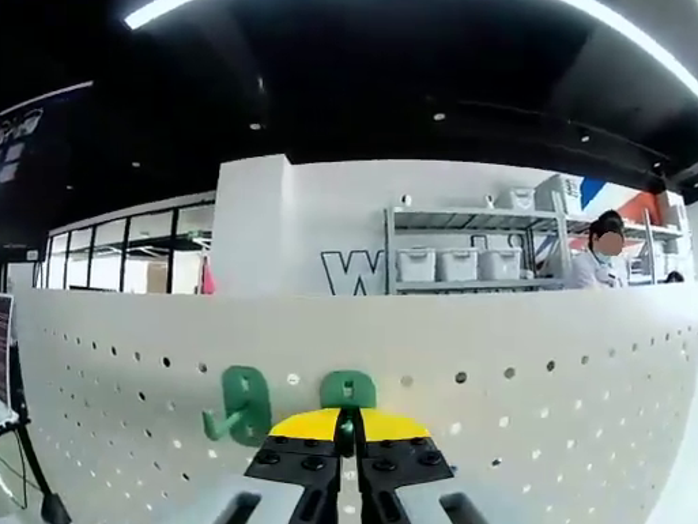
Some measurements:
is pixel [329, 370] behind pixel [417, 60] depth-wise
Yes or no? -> no
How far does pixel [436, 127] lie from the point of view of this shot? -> 2.46m
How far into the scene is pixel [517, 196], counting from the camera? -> 2.18m
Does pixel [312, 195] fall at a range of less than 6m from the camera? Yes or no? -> yes
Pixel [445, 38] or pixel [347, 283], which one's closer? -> pixel [445, 38]
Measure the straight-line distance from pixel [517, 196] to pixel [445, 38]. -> 1.45m
